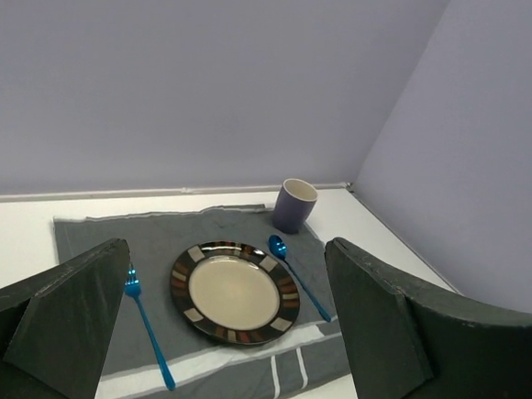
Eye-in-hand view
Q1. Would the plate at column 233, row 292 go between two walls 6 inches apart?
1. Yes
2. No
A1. 2

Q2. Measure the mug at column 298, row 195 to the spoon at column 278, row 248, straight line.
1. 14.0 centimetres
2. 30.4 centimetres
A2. 1

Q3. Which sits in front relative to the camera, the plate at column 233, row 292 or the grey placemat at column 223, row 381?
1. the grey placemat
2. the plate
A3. 1

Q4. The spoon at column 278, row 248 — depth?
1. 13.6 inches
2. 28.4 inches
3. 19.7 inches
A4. 2

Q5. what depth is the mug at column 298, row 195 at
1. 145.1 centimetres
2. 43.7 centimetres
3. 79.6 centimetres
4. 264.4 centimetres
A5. 3

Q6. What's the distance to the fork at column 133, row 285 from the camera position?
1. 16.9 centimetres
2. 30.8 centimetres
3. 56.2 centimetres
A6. 3

